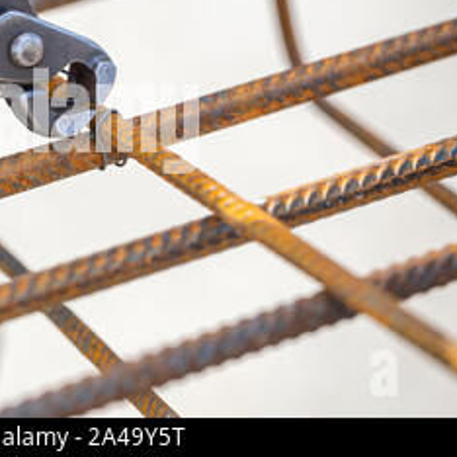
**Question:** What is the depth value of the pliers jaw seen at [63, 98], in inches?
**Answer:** Approximately 19.7 in.

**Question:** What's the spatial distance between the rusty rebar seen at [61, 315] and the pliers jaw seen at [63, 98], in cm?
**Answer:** Roughly 12.2 cm in a straight line.

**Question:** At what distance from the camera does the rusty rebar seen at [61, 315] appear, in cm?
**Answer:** Estimated at 59.7 cm.

